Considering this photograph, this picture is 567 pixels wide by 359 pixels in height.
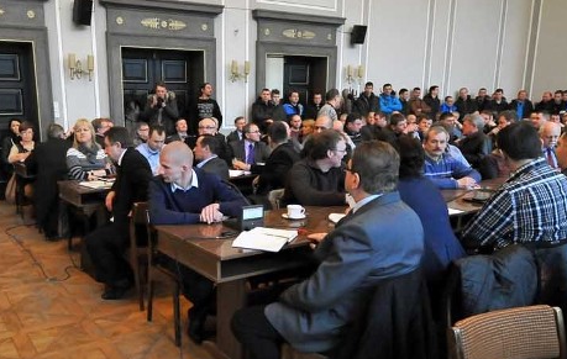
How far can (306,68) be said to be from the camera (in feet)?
34.8

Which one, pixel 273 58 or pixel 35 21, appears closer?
pixel 35 21

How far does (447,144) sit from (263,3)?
5.51m

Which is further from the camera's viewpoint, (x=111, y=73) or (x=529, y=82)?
(x=529, y=82)

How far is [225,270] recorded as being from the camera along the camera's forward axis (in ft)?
7.71

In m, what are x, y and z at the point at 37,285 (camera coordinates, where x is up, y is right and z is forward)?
(-0.84, -1.95, 3.78)

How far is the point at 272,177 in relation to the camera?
4731mm

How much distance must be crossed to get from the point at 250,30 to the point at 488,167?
17.3 ft

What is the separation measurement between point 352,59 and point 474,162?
5.61 metres

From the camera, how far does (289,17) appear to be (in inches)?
372

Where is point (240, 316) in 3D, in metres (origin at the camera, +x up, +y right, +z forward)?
(-0.64, -0.21, 2.35)

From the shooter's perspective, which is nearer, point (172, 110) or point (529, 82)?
point (172, 110)

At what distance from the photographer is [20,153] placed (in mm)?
6147

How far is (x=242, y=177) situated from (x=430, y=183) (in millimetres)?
3020

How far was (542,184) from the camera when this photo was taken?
8.30 ft

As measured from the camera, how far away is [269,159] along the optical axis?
4785 millimetres

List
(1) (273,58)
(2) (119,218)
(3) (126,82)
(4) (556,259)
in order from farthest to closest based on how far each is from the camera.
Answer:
1. (1) (273,58)
2. (3) (126,82)
3. (2) (119,218)
4. (4) (556,259)

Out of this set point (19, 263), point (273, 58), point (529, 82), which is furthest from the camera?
point (529, 82)

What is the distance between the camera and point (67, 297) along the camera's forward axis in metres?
3.57

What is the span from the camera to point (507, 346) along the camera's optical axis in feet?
5.36

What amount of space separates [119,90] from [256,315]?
20.1ft

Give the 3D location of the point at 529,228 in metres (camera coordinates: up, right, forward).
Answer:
(-0.23, 1.10, 2.53)

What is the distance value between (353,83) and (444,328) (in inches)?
352
